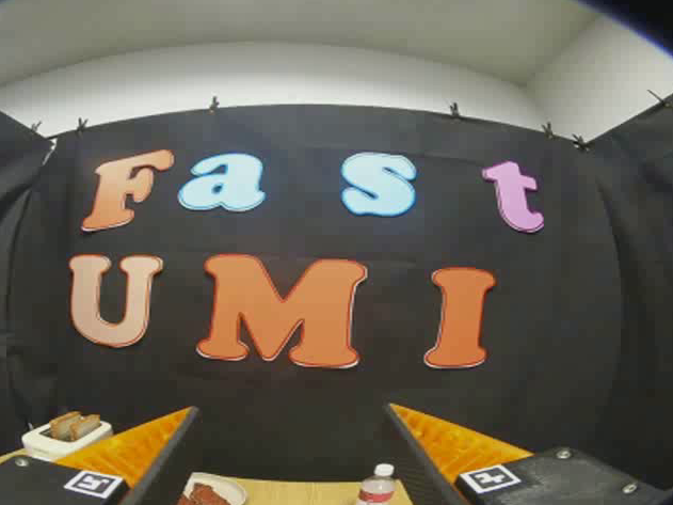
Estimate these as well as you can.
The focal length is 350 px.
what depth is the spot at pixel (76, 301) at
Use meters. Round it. It's 0.75 meters away.
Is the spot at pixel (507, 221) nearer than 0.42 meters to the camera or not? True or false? False.
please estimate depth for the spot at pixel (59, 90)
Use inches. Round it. It's about 47 inches away.
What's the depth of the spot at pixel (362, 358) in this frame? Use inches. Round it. Looks like 30 inches.
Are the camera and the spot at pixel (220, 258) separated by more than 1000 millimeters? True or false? False.
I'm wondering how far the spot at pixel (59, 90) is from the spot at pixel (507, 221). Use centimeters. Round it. 206 centimeters or so.
